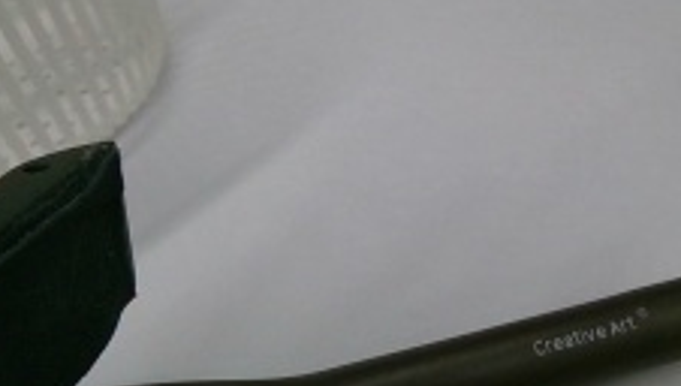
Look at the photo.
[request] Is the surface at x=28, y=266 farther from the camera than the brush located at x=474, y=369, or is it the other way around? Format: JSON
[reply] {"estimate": "brush located at x=474, y=369"}
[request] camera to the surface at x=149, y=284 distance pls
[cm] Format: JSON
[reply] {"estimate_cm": 19}
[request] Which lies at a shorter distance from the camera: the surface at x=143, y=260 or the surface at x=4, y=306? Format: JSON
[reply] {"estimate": "surface at x=4, y=306"}
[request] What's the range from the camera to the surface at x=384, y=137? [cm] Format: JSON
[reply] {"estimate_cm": 22}
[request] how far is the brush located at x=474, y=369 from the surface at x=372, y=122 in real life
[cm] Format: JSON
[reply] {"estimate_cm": 10}
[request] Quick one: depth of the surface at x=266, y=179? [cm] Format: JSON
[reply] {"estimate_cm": 21}
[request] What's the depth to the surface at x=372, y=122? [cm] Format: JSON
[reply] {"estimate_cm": 23}
